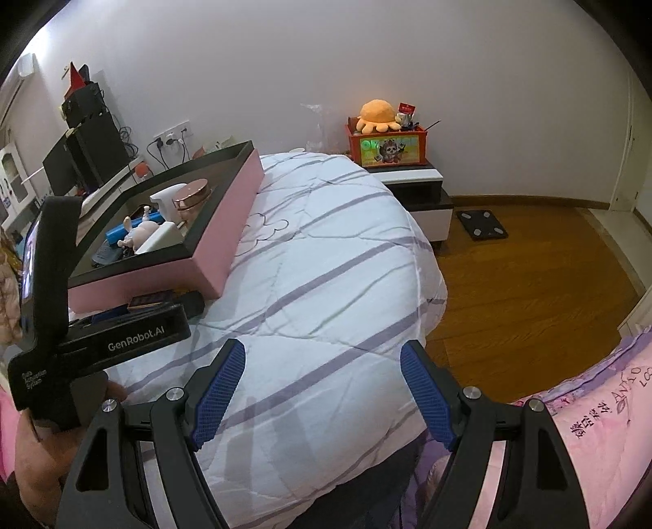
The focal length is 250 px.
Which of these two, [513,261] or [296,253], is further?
[513,261]

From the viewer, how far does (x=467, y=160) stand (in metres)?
1.13

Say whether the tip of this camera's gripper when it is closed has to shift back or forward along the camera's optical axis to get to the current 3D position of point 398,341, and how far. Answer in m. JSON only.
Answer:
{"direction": "forward", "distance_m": 0.019}

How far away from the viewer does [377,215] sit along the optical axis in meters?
0.23

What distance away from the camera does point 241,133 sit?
3.463 feet

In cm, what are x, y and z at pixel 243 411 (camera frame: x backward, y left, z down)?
(-12.6, 4.5, 7.7)

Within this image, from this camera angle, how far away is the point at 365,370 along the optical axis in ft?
0.45

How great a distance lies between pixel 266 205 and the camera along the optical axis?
278 millimetres

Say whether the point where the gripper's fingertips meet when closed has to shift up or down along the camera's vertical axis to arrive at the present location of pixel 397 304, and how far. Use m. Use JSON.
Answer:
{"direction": "up", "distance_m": 0.019}

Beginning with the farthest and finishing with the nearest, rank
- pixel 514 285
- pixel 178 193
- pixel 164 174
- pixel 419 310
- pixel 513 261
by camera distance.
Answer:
1. pixel 513 261
2. pixel 514 285
3. pixel 164 174
4. pixel 178 193
5. pixel 419 310

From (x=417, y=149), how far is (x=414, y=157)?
40mm

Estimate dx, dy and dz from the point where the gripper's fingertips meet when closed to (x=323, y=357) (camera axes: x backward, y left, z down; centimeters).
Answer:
(-1.5, 0.0, 1.0)

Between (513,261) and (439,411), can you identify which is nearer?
(439,411)

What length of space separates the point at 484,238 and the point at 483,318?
1.699 ft

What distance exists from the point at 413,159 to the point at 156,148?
4.363 ft

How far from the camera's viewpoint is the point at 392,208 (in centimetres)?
23.9

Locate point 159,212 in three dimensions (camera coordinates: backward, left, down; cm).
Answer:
(-28.9, 22.5, -9.3)

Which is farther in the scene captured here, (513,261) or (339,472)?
(513,261)

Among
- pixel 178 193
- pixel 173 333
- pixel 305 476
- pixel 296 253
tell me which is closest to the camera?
pixel 305 476

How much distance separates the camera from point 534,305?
0.82 metres

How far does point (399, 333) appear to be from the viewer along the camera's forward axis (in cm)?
15.1

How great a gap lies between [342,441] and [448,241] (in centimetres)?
126.5

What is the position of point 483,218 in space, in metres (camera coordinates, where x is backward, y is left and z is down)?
(-1.231, -0.958, -0.355)

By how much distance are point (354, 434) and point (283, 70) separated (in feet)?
4.14

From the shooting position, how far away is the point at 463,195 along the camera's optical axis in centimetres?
130.1

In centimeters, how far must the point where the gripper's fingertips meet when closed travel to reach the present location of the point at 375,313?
4.8

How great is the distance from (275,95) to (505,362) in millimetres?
1485
